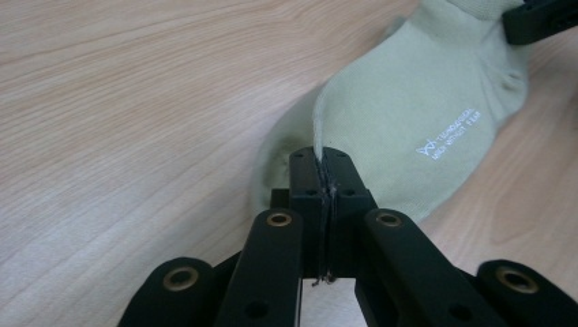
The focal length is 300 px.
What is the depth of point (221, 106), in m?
0.156
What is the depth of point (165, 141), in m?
0.142
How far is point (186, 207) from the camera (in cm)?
13.1
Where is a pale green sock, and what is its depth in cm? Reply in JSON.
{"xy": [421, 108], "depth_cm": 16.3}
